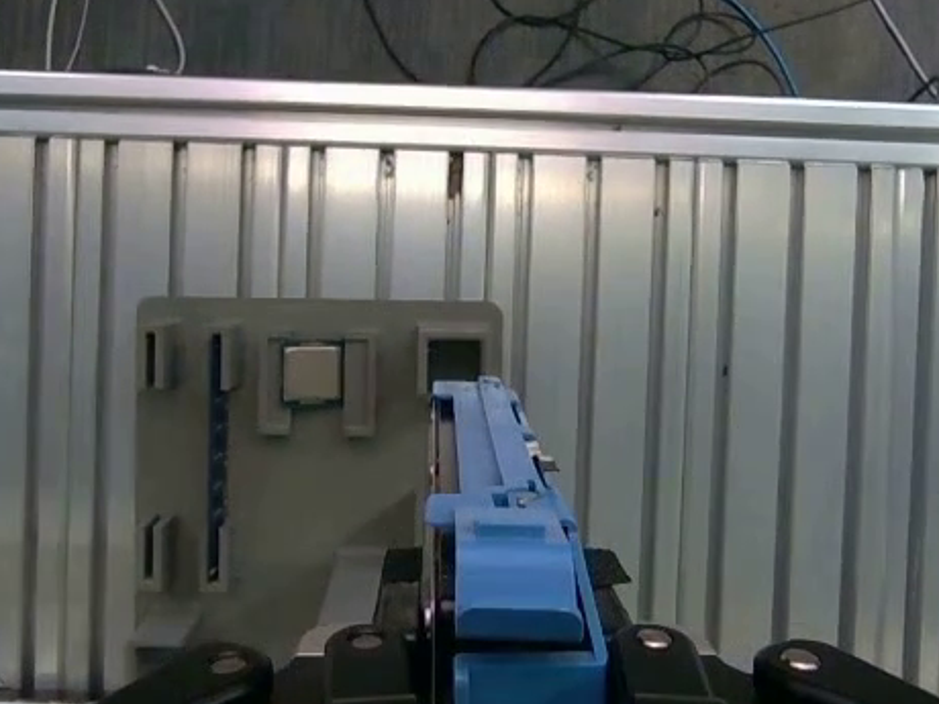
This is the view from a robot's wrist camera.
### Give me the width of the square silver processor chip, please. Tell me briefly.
Probably around 3.1cm.

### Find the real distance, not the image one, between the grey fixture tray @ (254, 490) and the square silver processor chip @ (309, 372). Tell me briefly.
Straight line: 7.7cm.

